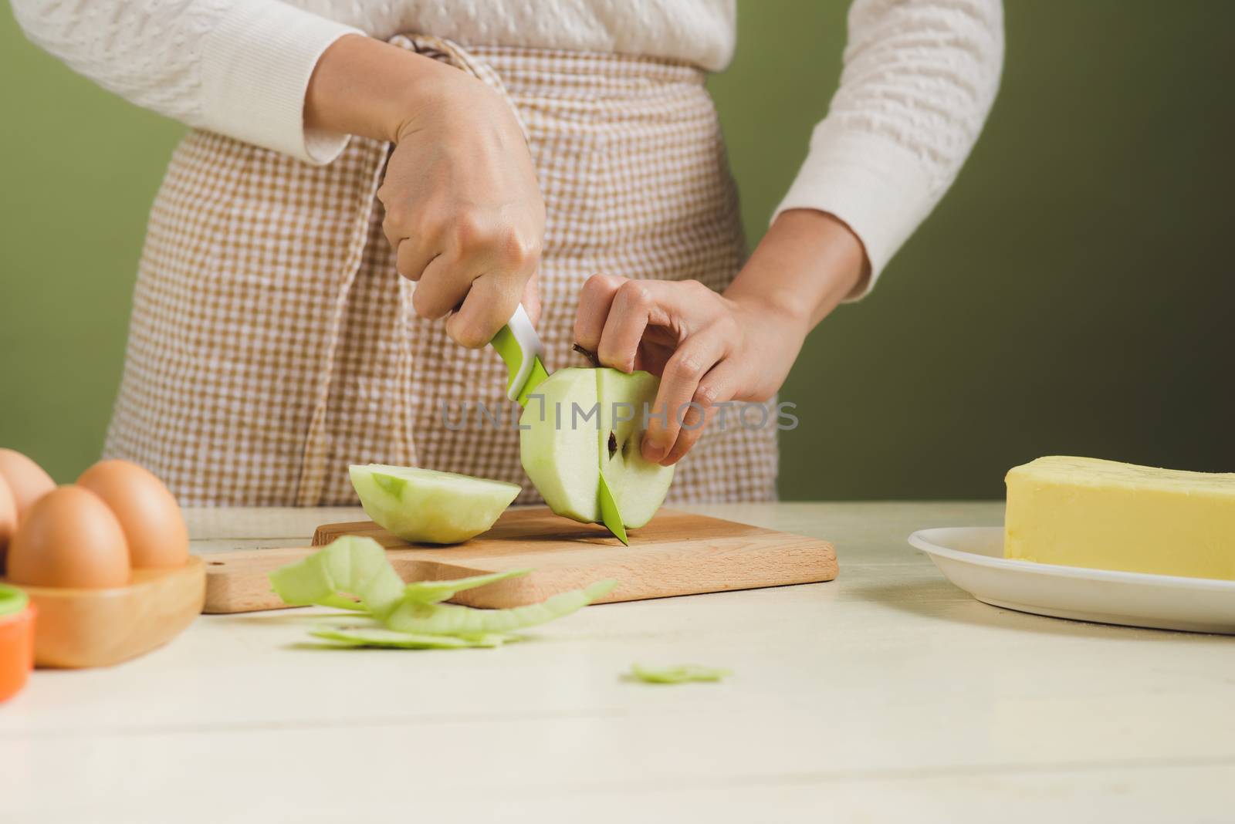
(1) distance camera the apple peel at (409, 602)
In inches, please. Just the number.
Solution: 31.1
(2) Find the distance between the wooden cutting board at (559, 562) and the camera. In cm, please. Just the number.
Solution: 86.8
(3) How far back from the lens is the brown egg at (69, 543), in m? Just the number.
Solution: 0.705
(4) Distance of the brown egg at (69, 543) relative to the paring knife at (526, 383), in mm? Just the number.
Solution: 314
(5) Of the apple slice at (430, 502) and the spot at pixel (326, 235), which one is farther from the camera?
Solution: spot at pixel (326, 235)
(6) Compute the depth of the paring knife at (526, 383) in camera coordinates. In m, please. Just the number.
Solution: 0.973
